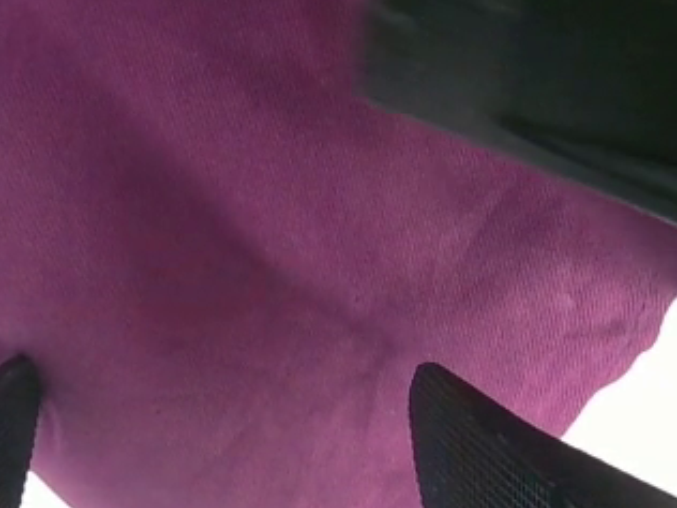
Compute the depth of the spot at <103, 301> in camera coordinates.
14.3 centimetres
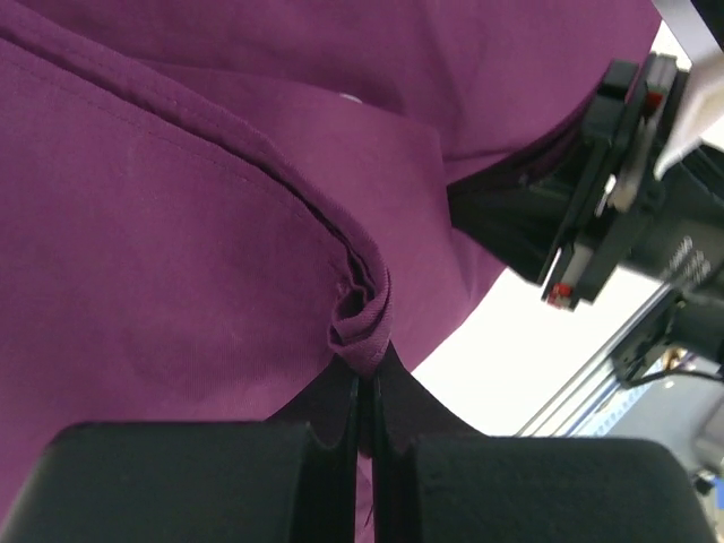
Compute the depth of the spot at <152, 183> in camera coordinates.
16.2 centimetres
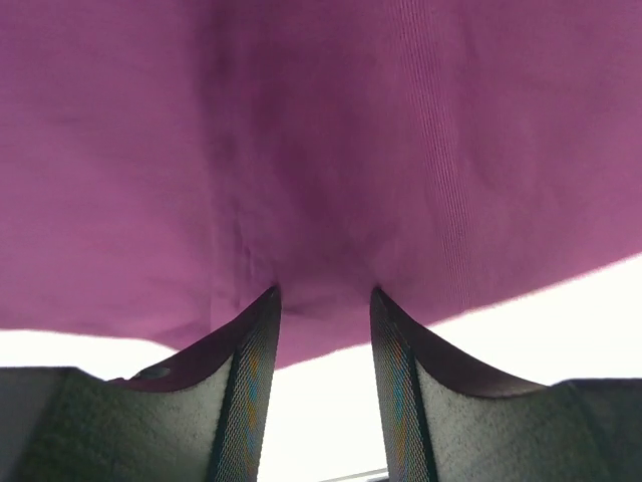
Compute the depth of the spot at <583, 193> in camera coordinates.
15.4 centimetres
